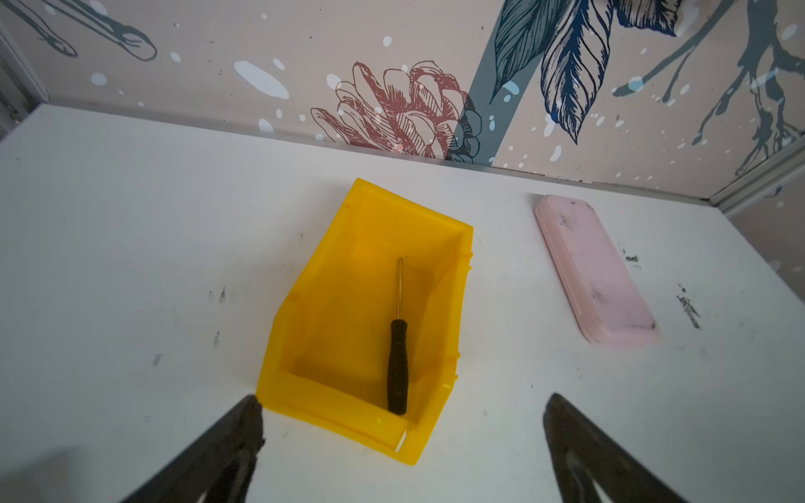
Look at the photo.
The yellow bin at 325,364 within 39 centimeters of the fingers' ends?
Yes
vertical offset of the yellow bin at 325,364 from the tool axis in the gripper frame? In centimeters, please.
10.6 centimeters down
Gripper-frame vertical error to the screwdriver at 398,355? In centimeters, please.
10.3 centimeters down
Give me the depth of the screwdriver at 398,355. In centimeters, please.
24.6 centimeters
